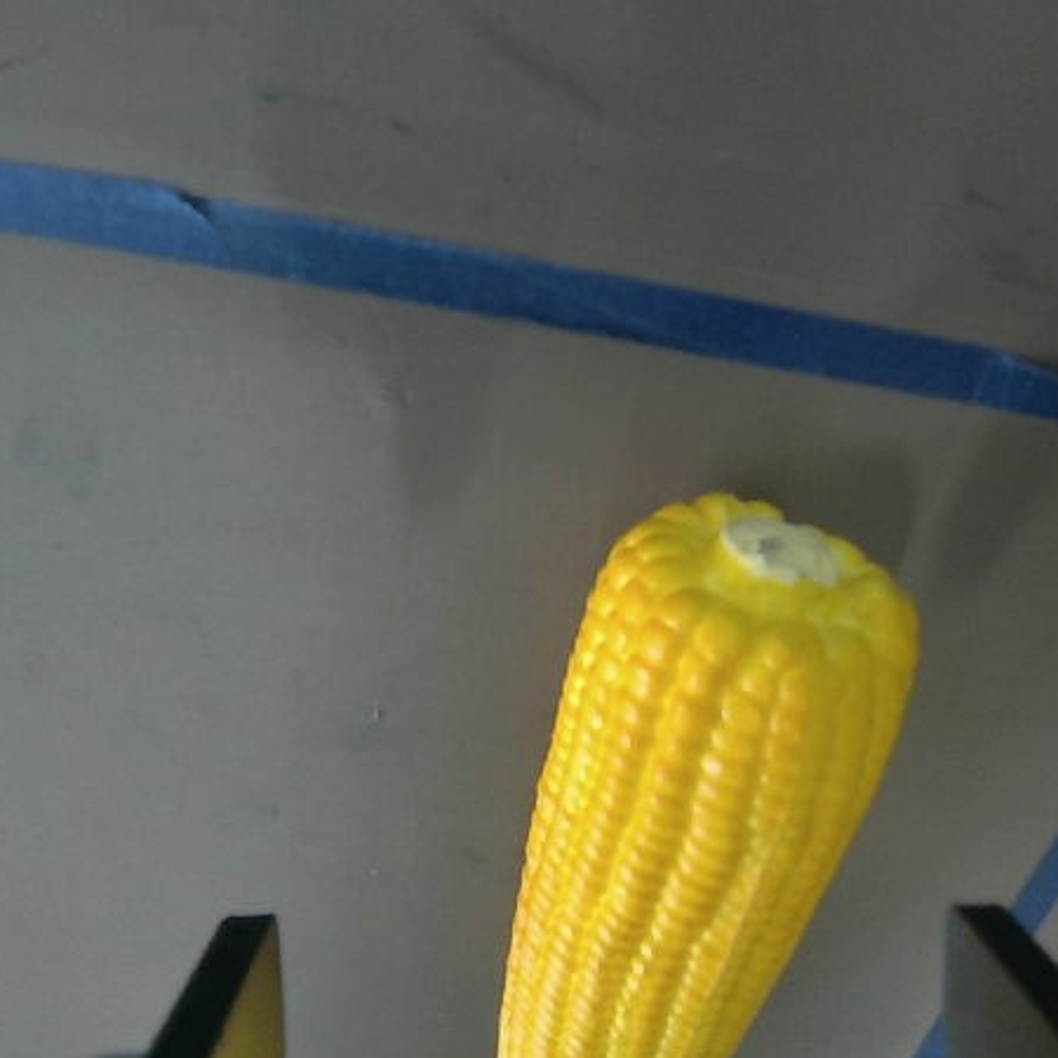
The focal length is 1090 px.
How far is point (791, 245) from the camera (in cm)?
16.1
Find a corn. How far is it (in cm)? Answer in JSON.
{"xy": [739, 675], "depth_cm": 15.0}
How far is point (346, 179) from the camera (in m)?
0.153
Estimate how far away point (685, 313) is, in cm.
16.6
